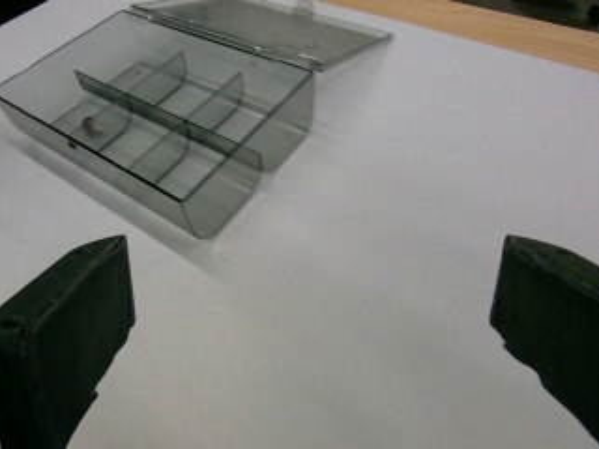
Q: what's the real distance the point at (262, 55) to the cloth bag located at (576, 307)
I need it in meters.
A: I can't tell, because I don't see any cloth bag.
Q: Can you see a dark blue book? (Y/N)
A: N
Q: Give the pixel coordinates of the box.
A: (160, 120)
